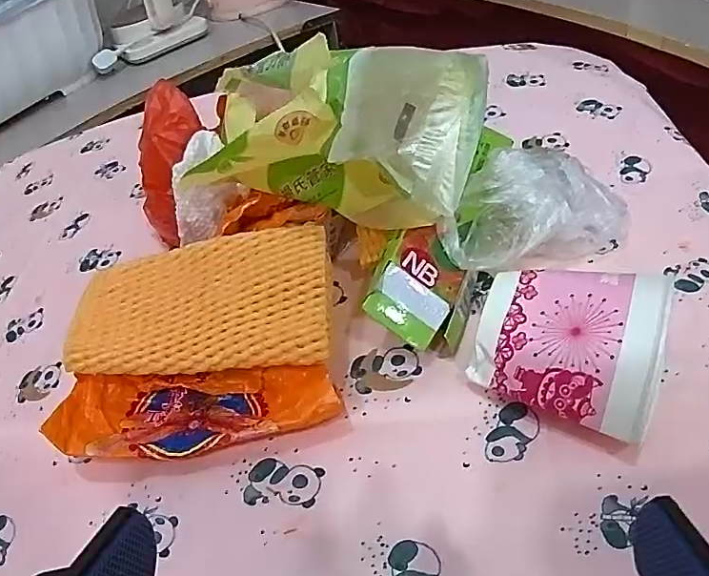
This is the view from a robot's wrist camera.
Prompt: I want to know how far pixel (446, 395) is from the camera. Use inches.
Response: 10.7 inches

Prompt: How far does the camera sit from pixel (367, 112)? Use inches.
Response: 9.4 inches

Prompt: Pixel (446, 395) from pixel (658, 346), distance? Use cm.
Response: 10.2 centimeters

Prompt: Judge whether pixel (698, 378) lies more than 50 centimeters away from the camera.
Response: no

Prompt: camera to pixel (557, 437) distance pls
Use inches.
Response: 9.6 inches

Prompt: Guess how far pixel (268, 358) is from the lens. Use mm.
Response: 258 millimeters

